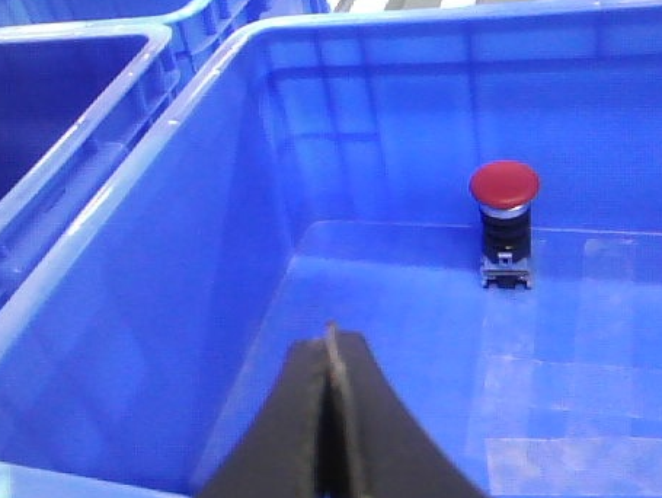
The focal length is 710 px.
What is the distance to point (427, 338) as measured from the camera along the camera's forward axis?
0.443 meters

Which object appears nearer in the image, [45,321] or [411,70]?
[45,321]

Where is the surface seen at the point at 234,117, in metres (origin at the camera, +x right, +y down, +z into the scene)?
(-0.058, -0.079, 0.427)

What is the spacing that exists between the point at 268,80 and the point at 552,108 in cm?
17.8

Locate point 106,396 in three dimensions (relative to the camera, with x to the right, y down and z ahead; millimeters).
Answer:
(-99, 65, 321)

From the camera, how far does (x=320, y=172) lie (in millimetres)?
509

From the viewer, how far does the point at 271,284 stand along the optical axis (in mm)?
488

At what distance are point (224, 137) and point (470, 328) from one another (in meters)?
0.187

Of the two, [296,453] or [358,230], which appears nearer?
[296,453]

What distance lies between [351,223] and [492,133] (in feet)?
0.430

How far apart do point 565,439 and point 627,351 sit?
68 millimetres

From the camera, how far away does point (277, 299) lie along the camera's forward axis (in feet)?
1.607

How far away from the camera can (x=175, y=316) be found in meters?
0.372

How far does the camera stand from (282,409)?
0.297ft

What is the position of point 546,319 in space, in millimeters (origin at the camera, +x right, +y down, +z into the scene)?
(128, 42, 437)

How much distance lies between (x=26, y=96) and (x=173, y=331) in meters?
0.271

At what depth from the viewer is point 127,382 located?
33.5 centimetres

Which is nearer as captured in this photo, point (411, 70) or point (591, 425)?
point (591, 425)

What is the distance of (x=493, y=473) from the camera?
0.374 metres

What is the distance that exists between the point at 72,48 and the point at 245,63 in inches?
5.57

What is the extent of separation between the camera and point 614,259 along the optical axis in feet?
1.510

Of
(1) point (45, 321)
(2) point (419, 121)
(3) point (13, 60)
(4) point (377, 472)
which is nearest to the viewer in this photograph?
(4) point (377, 472)

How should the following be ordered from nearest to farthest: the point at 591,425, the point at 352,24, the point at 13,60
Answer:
the point at 591,425 → the point at 352,24 → the point at 13,60
